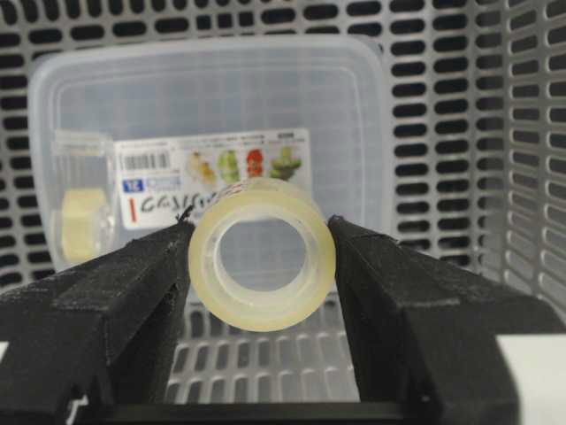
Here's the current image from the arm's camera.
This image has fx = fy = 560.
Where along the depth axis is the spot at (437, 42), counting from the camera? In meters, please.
0.373 meters from the camera.
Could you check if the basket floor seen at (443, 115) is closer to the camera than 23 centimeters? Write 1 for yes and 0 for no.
0
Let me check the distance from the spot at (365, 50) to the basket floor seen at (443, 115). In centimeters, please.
~10.1 centimeters
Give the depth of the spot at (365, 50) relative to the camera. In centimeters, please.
About 30.5 centimeters.
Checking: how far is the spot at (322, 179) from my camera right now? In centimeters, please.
Depth: 32.8 centimeters.
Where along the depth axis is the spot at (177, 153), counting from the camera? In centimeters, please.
Around 32.3 centimeters.
